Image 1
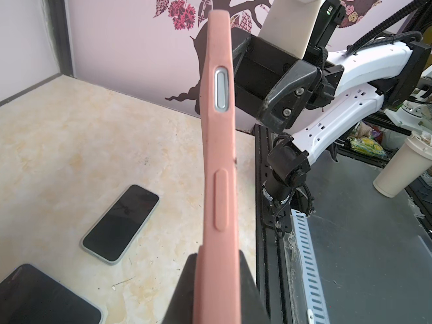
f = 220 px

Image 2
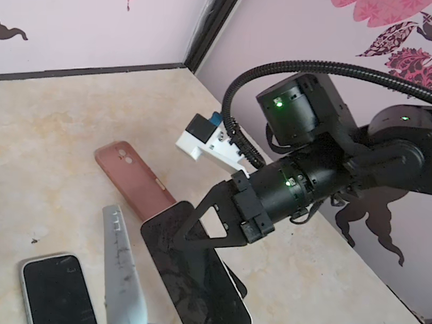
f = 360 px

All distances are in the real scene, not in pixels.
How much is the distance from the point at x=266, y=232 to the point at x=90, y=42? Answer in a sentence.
The Euclidean distance from the point at x=266, y=232 to the point at x=90, y=42 measures 537 mm.
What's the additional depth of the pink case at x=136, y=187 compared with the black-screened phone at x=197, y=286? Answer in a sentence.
The difference in camera distance, the pink case at x=136, y=187 minus the black-screened phone at x=197, y=286, is 142 mm.
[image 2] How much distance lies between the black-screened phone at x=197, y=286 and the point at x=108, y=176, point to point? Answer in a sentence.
From the black-screened phone at x=197, y=286 to the point at x=108, y=176 it is 222 mm.
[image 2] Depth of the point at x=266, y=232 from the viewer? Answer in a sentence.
The distance from the camera to the point at x=266, y=232 is 383 mm.
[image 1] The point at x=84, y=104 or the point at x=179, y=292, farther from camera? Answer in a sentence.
In terms of distance to the camera, between the point at x=84, y=104 and the point at x=179, y=292 the larger belongs to the point at x=84, y=104.
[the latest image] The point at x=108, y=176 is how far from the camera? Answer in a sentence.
The point at x=108, y=176 appears at a camera distance of 547 mm.
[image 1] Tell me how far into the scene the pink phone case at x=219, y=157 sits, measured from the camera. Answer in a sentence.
The estimated depth of the pink phone case at x=219, y=157 from the camera is 71 mm.
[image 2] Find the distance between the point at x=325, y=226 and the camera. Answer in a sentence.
The range from the camera to the point at x=325, y=226 is 792 mm.
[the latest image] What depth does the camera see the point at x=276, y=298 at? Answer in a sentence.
The distance between the lens and the point at x=276, y=298 is 590 mm.
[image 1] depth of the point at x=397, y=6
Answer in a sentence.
By my estimate, the point at x=397, y=6 is 560 mm from the camera.
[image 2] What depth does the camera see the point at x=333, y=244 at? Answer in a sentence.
Relative to the camera, the point at x=333, y=244 sits at a depth of 766 mm.
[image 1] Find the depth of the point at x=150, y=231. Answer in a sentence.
Relative to the camera, the point at x=150, y=231 sits at a depth of 436 mm.
